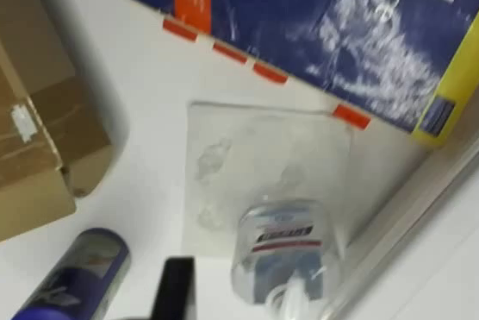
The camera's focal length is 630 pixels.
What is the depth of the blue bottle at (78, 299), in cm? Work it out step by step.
Real size ≈ 4.8 cm
Opposite edges: (42, 281), (104, 313)
Size in pixels = √((104 - 42)² + (313 - 281)²) = 70 px
Distance from the camera = focal length × real size / size in pixels = 630 × 4.8 / 70 = 43.2 cm
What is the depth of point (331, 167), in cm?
48.9
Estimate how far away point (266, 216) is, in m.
0.479
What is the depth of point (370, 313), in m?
0.397
